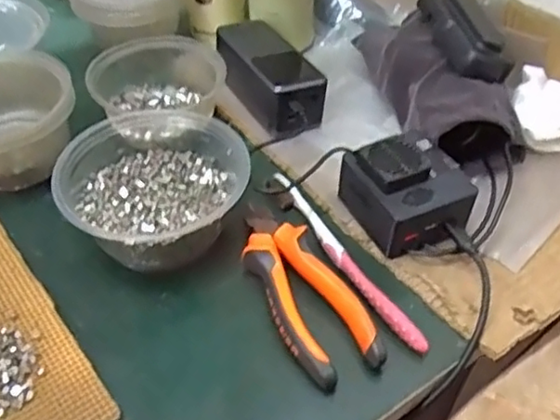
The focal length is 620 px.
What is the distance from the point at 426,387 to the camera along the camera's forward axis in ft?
1.30

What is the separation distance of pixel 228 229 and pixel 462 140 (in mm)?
194

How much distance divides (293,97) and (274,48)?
8.0cm

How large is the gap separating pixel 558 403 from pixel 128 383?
276 millimetres

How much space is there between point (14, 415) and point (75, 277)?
10.7 cm

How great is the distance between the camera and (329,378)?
0.38 m

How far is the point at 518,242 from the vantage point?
1.535 feet

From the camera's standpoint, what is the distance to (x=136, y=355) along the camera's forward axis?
0.40 m

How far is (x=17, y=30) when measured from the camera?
58.7 centimetres

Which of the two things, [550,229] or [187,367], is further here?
[550,229]

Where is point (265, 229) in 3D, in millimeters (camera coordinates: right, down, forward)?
(-11, 15, 456)

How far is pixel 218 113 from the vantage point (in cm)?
56.9

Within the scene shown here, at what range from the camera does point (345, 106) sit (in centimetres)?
59.2

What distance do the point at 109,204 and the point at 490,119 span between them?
0.30 metres

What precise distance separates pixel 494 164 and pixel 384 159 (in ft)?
0.36

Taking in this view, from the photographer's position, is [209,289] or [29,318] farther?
[209,289]

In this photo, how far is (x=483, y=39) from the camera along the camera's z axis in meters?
0.51

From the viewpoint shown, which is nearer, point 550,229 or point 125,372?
point 125,372

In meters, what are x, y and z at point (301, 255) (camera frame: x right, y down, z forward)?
(0.015, 0.032, 0.434)

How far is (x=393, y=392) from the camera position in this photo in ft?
1.29

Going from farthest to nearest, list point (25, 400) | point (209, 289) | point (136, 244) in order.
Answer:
point (209, 289)
point (136, 244)
point (25, 400)

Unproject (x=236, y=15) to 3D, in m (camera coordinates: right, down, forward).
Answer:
(-0.045, -0.199, 0.639)

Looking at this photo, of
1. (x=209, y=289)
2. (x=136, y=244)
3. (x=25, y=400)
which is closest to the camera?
(x=25, y=400)
